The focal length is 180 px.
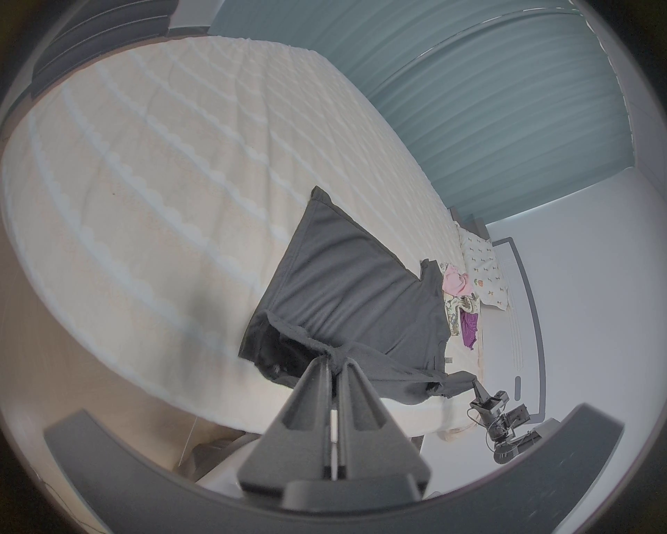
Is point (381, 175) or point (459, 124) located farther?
point (459, 124)

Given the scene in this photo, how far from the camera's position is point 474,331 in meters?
0.718

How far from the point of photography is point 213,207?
0.180m

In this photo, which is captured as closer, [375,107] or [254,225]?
[254,225]

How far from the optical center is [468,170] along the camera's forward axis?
1.258 m

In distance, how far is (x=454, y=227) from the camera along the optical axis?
1.255m

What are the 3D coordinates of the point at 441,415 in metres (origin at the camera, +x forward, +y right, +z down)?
(0.433, 0.363, 0.491)

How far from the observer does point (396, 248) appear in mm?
451

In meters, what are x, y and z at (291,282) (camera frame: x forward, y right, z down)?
(0.223, -0.052, 0.019)

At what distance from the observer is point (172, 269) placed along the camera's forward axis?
0.455ft

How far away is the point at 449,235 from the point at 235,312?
1.213 m

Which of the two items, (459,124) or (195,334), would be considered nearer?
(195,334)

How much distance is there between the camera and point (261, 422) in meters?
0.151

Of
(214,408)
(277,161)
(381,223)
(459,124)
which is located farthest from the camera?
(459,124)

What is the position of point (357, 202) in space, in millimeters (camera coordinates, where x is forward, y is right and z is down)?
(385, 55, -144)

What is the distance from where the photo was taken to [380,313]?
0.324 metres

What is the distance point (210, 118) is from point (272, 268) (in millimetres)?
256

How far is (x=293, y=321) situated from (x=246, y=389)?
9.4 centimetres

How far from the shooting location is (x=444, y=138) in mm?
1134

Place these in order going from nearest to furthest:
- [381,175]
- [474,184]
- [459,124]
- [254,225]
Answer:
[254,225] → [381,175] → [459,124] → [474,184]

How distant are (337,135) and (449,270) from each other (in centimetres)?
64.0

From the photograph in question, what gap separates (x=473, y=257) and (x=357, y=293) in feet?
4.423

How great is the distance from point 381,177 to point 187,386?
0.634 meters
